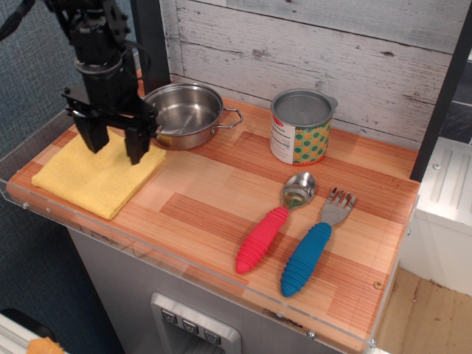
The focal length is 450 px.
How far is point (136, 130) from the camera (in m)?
0.425
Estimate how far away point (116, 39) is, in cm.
37.7
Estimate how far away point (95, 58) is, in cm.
38.5
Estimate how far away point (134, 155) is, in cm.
45.2
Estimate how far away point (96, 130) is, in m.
0.465
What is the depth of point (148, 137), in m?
0.461
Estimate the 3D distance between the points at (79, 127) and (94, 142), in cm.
2.4
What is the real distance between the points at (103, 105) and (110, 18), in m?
0.089
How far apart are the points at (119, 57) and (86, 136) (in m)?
0.099
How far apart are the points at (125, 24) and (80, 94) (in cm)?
8.5
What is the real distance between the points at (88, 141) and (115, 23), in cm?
14.0
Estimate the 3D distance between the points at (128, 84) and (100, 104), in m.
0.033
